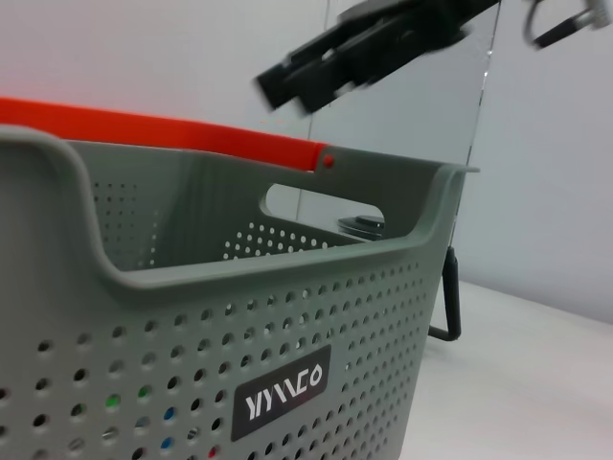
what is distance of point <61, 124> to the camera
Use cm.
Around 39.8 cm

What distance separates point <382, 276> from the camera (cm)?
Around 27.6 cm

Quick one: depth of point <196, 82> (cm)?
Around 49.8 cm

Measure the straight-line distance from point <544, 156> to point <382, 276>. Use cm.
Around 69.7 cm

Is point <286, 307> or is point <246, 94> the farther one from the camera?
Point <246, 94>

What distance separates point <61, 124> from point <124, 39> (cm)?
Around 8.6 cm

Estimate depth: point <124, 39>. Use cm.
Around 43.7 cm

